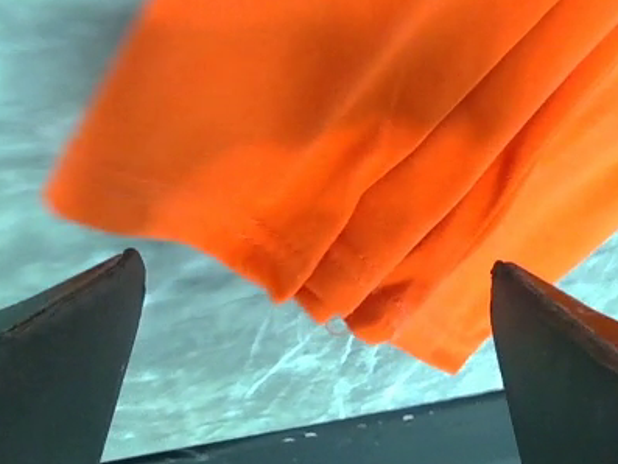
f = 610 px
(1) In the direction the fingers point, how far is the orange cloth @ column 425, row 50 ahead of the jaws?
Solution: Roughly 0.063 metres ahead of the tips.
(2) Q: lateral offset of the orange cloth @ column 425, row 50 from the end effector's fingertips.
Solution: It comes to 0.030 metres to the right.
